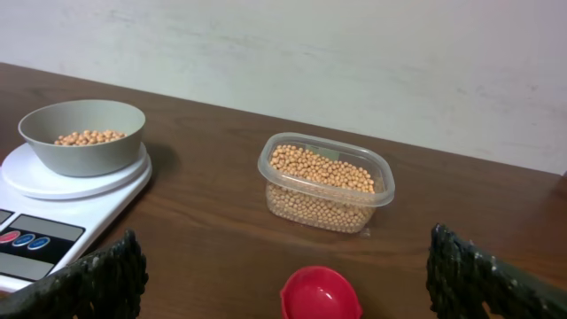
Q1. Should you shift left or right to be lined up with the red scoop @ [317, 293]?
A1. right

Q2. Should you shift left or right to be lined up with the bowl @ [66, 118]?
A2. left

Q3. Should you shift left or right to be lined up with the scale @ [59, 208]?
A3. left

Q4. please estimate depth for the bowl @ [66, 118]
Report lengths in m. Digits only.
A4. 0.350

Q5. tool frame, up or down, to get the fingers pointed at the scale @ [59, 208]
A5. down

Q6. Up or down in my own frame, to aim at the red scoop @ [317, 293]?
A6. down

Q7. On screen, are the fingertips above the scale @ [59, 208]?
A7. no

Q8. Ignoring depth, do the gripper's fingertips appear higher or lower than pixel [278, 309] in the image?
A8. higher

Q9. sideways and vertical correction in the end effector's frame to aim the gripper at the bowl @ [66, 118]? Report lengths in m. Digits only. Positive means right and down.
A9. (-0.266, 0.030)

